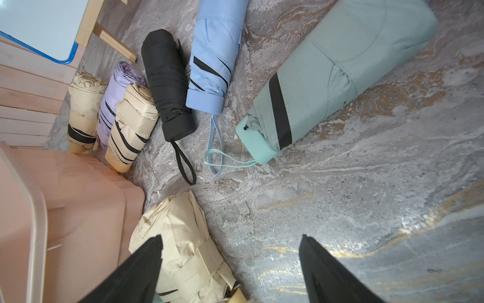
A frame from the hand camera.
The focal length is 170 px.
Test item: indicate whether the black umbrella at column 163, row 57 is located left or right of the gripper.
left

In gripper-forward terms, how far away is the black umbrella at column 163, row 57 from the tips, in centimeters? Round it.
21 cm

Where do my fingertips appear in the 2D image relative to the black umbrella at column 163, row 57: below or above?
below

